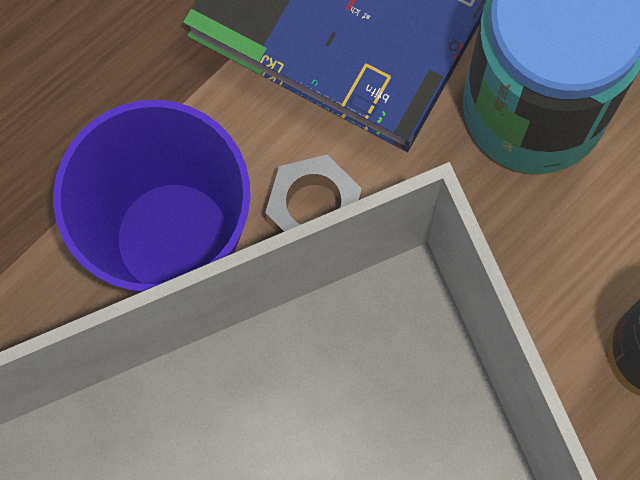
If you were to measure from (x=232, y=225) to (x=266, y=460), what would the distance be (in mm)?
105

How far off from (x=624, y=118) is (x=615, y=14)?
0.418 feet

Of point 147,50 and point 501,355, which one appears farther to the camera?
point 147,50

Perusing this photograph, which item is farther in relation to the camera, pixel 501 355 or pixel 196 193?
pixel 196 193

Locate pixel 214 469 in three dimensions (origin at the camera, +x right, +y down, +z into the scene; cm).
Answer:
(-4.7, 10.1, 70.7)

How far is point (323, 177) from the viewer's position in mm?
720

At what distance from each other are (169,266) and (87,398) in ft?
0.228

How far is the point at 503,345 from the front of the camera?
0.638 meters

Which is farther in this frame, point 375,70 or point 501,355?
point 375,70

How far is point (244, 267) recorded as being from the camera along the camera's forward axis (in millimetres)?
615

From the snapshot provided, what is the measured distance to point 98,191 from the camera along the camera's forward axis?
692 millimetres

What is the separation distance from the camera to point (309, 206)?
0.734 metres

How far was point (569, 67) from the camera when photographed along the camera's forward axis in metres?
0.616

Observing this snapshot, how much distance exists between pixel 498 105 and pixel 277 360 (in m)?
0.154

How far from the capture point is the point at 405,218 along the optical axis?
0.655m

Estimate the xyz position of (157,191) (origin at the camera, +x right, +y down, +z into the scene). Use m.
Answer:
(-0.074, -0.022, 0.733)

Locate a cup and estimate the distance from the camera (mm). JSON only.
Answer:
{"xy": [151, 194], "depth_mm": 732}

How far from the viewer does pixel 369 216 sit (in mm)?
622
